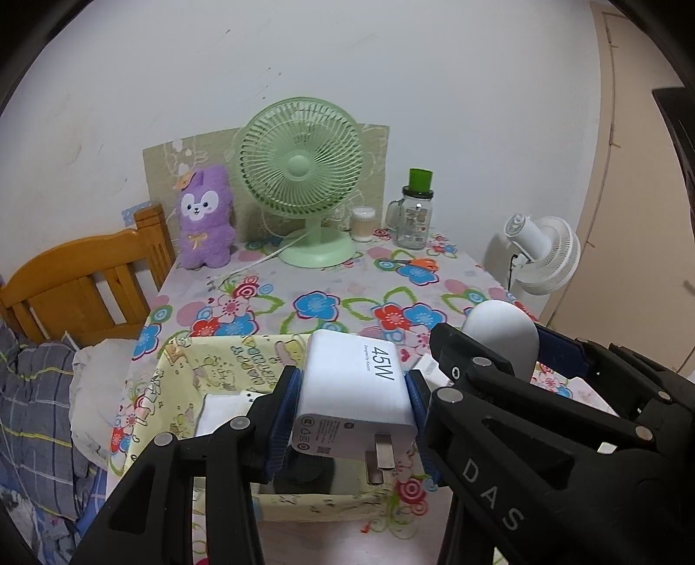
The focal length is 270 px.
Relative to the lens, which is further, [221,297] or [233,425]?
[221,297]

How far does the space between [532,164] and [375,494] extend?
1.05 m

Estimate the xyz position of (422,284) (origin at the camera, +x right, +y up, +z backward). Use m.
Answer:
(0.137, 0.038, -0.494)

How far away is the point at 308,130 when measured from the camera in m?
0.34

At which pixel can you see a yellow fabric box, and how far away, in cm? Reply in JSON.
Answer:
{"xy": [208, 360], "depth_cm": 23.9}

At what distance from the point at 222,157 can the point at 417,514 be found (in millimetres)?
696

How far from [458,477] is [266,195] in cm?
44.9

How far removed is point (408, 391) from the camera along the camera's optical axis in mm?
103

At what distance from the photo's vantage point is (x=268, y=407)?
0.270 feet

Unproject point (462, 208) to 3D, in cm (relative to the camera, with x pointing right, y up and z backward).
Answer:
(35.1, 29.8, -74.4)

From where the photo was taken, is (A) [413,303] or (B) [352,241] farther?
(B) [352,241]

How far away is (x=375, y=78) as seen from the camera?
455mm

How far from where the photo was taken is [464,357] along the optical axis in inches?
3.79

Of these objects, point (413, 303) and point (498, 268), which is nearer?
point (413, 303)

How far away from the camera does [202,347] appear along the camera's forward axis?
0.23m

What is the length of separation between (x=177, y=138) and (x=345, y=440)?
65.4 centimetres

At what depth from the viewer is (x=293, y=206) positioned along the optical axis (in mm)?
419

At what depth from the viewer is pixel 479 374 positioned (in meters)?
0.07
